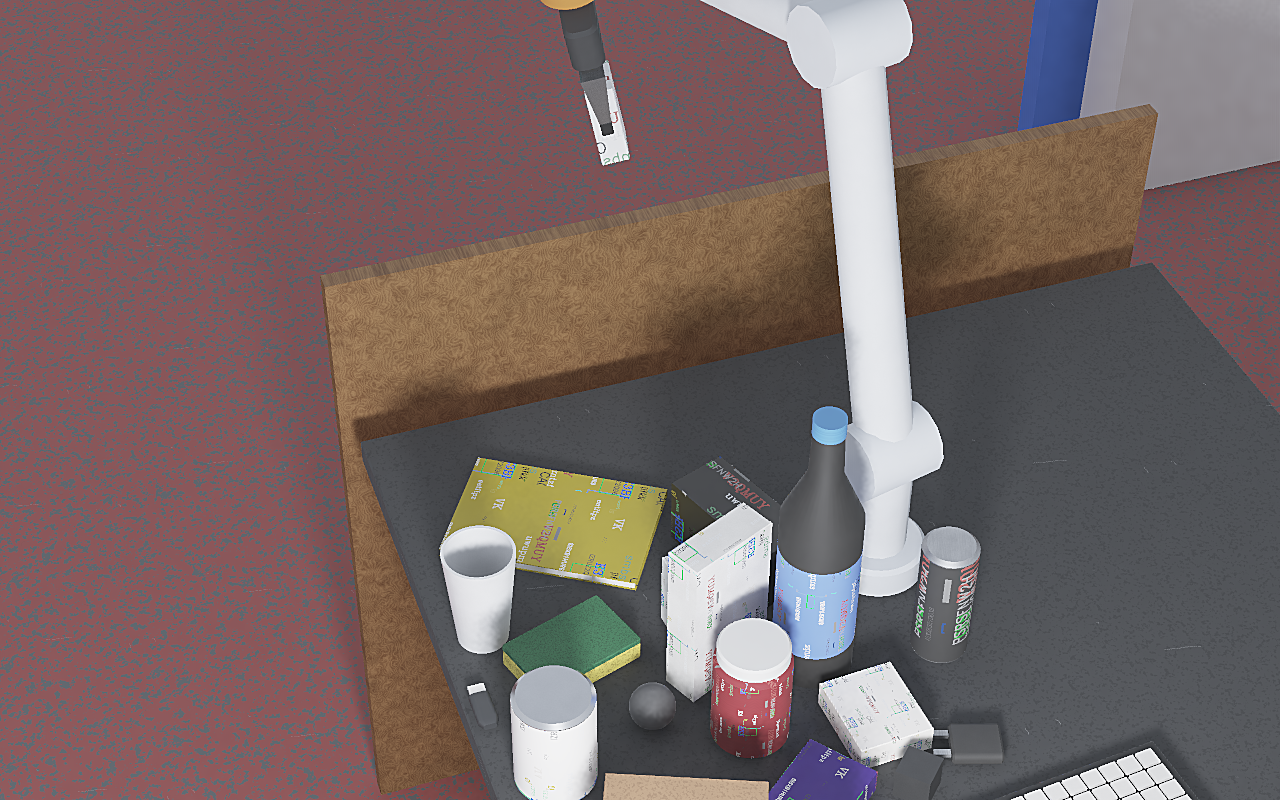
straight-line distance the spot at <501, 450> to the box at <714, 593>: 0.41 m.
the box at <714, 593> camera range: 2.01 m.
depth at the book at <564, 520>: 2.25 m.
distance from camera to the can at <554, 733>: 1.92 m.
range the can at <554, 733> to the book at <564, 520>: 0.36 m.
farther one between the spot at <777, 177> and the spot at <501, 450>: The spot at <777, 177>.
